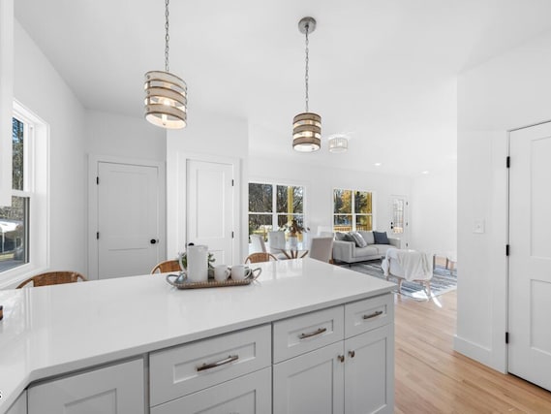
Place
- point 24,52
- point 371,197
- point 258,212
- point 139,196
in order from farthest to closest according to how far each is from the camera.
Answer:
point 371,197 → point 258,212 → point 139,196 → point 24,52

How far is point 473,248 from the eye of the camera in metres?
2.25

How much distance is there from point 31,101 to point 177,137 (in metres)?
1.51

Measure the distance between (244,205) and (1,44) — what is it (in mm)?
2878

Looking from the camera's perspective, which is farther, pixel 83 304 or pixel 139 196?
pixel 139 196

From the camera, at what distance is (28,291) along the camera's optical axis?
1.33m

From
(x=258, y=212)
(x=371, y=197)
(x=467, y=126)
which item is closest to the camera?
(x=467, y=126)

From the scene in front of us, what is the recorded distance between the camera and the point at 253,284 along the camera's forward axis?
4.77 feet

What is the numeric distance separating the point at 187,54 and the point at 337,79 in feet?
4.69

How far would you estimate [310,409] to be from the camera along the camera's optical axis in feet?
3.74

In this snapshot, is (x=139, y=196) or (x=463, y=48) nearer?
(x=463, y=48)

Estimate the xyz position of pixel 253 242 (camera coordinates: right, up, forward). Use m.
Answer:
(-0.48, -0.77, 5.35)

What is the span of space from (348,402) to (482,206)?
203 centimetres

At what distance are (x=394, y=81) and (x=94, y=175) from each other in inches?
147

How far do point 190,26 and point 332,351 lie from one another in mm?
2271

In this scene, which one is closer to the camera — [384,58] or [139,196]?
[384,58]

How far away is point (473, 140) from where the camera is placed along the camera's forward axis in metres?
2.26

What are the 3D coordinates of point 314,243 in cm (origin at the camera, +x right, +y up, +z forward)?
(72, -68, 458)

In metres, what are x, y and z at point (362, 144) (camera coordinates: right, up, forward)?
(1.77, 1.26, 5.00)

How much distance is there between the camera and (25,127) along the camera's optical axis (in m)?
2.10

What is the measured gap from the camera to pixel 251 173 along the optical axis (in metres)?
6.07

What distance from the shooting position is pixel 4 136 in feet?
3.13

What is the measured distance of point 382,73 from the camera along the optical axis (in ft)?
7.73
